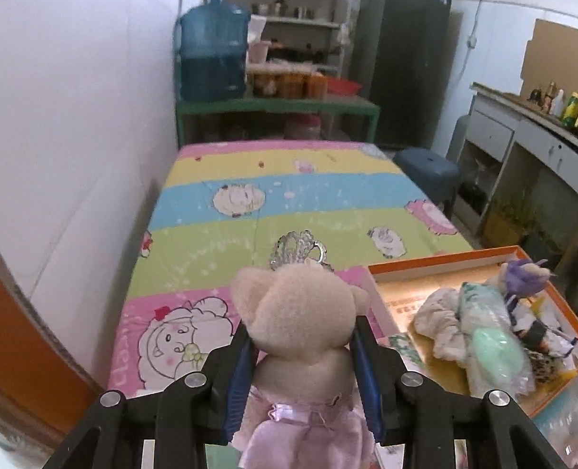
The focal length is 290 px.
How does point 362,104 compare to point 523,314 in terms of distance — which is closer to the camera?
point 523,314

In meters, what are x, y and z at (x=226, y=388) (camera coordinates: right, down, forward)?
(-0.018, 0.042, 0.072)

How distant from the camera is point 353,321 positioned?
105 millimetres

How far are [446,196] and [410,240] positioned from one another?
90.6 cm

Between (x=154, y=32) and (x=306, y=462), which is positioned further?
(x=154, y=32)

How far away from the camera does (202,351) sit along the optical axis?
0.257m

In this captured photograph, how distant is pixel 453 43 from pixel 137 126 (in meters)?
2.479

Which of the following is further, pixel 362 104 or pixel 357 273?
pixel 362 104

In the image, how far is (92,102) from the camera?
0.320 metres

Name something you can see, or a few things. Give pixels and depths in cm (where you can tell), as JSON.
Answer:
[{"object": "cartoon-print tablecloth", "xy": [264, 217], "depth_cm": 44.0}, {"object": "beige teddy bear", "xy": [303, 307], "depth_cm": 9.8}, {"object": "silver tiara", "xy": [298, 248]}]

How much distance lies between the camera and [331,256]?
1.247 feet

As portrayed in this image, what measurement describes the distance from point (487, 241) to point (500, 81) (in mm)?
1235

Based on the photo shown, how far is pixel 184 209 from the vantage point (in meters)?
0.448

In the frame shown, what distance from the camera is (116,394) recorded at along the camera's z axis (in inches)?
2.48

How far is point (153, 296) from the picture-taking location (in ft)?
1.005

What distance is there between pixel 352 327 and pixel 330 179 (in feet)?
1.567

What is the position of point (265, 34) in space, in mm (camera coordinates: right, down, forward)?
(-204, -1545, 1877)

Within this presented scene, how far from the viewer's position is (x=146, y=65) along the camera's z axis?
559 mm
